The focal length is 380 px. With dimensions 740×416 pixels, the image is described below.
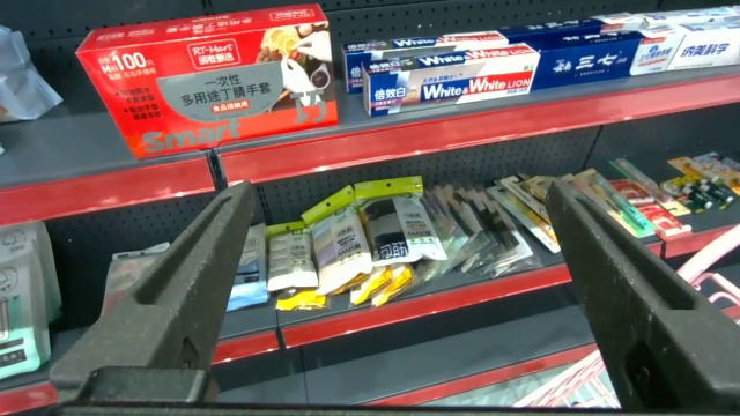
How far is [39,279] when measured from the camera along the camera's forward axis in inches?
28.43

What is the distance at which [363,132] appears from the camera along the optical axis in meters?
0.45

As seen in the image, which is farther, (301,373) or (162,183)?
(301,373)

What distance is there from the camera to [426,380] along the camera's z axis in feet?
3.21

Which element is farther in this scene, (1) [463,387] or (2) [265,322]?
(1) [463,387]

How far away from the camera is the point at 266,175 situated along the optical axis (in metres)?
0.44

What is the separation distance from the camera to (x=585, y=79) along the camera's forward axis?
518 mm

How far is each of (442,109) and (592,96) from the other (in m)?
0.21

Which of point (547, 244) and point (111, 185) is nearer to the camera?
point (111, 185)

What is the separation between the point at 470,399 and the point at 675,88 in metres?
0.84

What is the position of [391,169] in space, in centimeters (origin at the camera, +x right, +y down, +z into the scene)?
(6.4, -9.0, 87.1)

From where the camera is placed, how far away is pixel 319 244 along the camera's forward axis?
79.3 centimetres

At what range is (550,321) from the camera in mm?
1062

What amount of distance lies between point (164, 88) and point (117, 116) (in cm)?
5.7

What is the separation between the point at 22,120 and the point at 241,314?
17.58 inches

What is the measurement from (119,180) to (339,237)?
1.377 feet

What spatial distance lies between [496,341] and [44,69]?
1.12m

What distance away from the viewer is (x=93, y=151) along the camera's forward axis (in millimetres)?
439

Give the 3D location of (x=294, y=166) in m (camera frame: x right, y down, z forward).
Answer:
(-0.080, -0.049, 0.445)

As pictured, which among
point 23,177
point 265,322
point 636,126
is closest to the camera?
point 23,177

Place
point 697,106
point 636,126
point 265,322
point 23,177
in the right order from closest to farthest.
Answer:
point 23,177 → point 697,106 → point 265,322 → point 636,126

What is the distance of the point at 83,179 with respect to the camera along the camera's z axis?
1.348ft

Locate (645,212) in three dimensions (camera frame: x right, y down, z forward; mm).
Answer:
(661, 7, 877)
